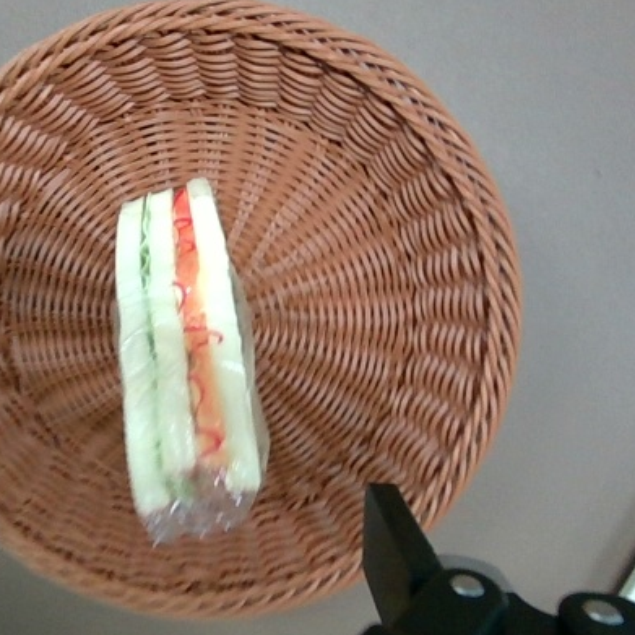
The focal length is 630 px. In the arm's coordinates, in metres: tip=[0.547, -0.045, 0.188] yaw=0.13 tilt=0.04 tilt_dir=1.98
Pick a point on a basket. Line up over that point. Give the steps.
Basket: at (340, 299)
Spot straight below the gripper: (198, 409)
Gap right in the image: about 0.068 m
Gap up in the image: about 0.025 m
Image right, in the arm's axes = (cos(yaw), sin(yaw)) = (cos(0.13), sin(0.13)) = (0.992, 0.130)
Image up, in the arm's axes = (-sin(yaw), cos(yaw)) = (-0.130, 0.992)
Move = gap right * image right + gap up * image up = 0.068 * (0.992, 0.130) + 0.025 * (-0.130, 0.992) = (0.064, 0.034) m
Target = tip + move = (0.547, -0.045) + (0.064, 0.034) = (0.611, -0.011) m
Length of the move = sqrt(0.064^2 + 0.034^2) = 0.072 m
Lined up before the move (within 0.02 m)? 0.072 >= 0.02, so no
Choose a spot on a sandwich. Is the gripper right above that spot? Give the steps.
Sandwich: at (187, 356)
Spot straight below the gripper: (198, 409)
Gap right in the image: about -0.005 m
Gap up in the image: about 0.017 m
Image right, in the arm's axes = (cos(yaw), sin(yaw)) = (cos(0.13), sin(0.13)) = (0.992, 0.130)
Image up, in the arm's axes = (-sin(yaw), cos(yaw)) = (-0.130, 0.992)
Move = gap right * image right + gap up * image up = -0.005 * (0.992, 0.130) + 0.017 * (-0.130, 0.992) = (-0.007, 0.016) m
Target = tip + move = (0.547, -0.045) + (-0.007, 0.016) = (0.540, -0.029) m
Length of the move = sqrt((-0.007)^2 + 0.016^2) = 0.017 m
Lined up (within 0.02 m)? 0.017 < 0.02, so yes
